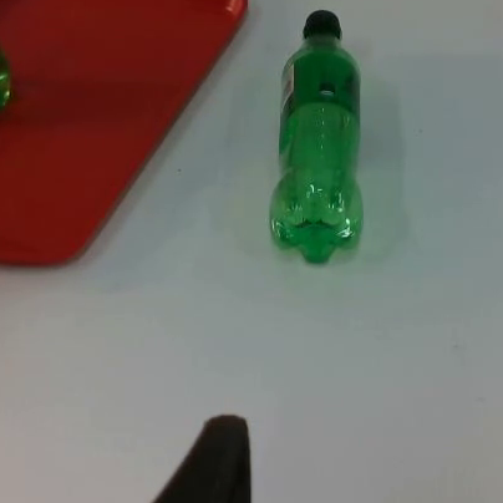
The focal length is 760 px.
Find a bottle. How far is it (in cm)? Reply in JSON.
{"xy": [315, 207], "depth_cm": 47.5}
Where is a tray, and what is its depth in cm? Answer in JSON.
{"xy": [113, 31], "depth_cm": 69.0}
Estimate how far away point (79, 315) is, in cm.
48.8
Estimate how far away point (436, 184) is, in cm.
54.8
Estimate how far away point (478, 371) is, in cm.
44.6
